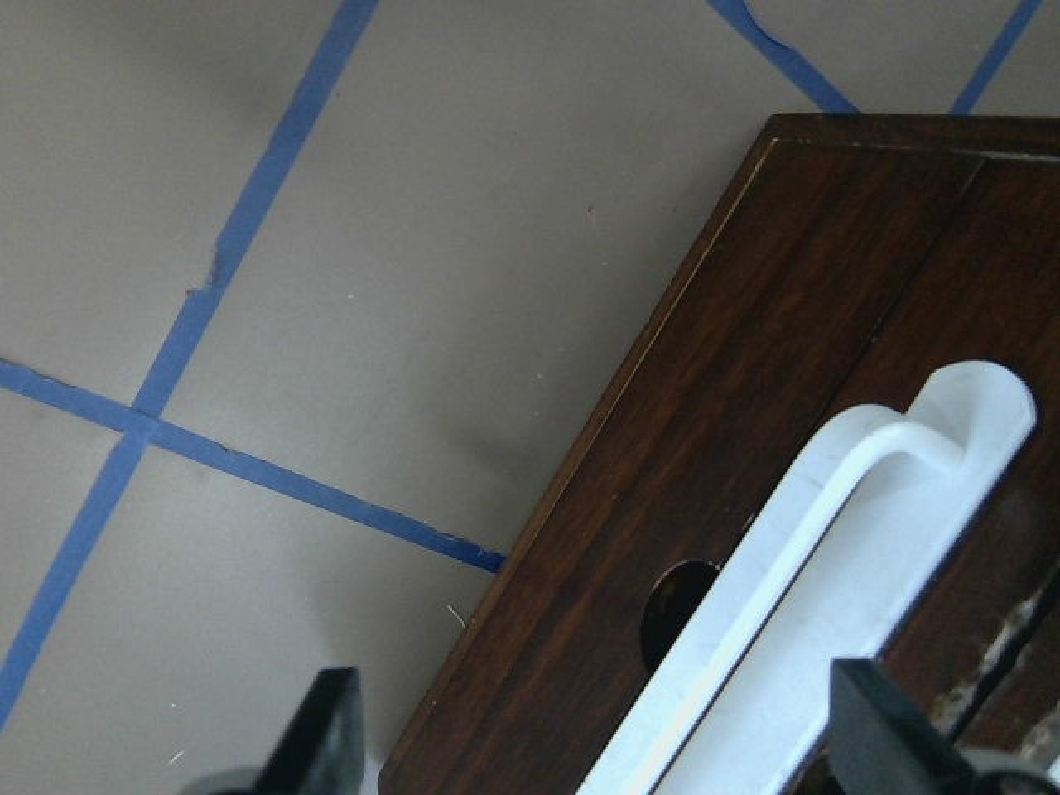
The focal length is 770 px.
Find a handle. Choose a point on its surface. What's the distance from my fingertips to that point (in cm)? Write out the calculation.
Where the fingertips would meet: at (591, 680), depth ~ 16.0 cm
Handle: at (794, 615), depth ~ 19.7 cm
Ahead = object depth - fingertip depth = 19.7 - 16.0 = 3.7 cm
Right of the fingertips ~ 5.5 cm
Down from the fingertips ~ -0.3 cm
Distance = sqrt(ahead**2 + right**2 + down**2) = sqrt(3.7**2 + 5.5**2 + (-0.3)**2) = 6.6 cm
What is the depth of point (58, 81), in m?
0.23
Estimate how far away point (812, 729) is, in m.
0.18
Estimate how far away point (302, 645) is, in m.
0.33
